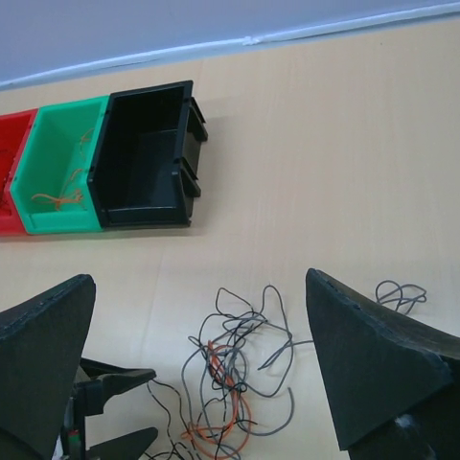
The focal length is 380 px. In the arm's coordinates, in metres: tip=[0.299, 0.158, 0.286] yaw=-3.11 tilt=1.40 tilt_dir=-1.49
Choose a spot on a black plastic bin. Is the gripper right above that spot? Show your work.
Black plastic bin: pixel (143, 174)
Spot straight below the gripper: (294, 378)
Error right in the image ≈ -0.175 m
Error up in the image ≈ 0.278 m
Image right, in the arm's axes = (cos(yaw), sin(yaw)) = (cos(-3.11), sin(-3.11)) = (-1.000, -0.032)
Image up, in the arm's axes = (-sin(yaw), cos(yaw)) = (0.032, -1.000)
Move = error right · image right + error up · image up = -0.175 · (-1.000, -0.032) + 0.278 · (0.032, -1.000) = (0.184, -0.272) m
New position = tip + move = (0.299, 0.158) + (0.184, -0.272) = (0.483, -0.114) m
Length of the move = √(0.184² + (-0.272)²) = 0.328 m
Lined up (within 0.02 m)? 0.328 ≥ 0.02, so no
